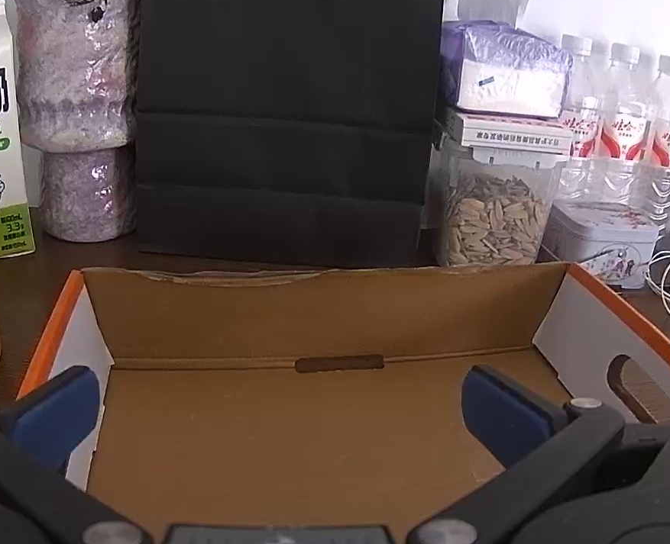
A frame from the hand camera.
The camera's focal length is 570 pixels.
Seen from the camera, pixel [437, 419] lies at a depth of 12.9 inches.
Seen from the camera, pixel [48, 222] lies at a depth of 19.7 inches.
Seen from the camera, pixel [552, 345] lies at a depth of 14.9 inches.
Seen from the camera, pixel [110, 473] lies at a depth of 10.3 inches.
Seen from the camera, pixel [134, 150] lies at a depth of 19.6 inches.
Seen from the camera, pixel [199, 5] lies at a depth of 16.5 inches.
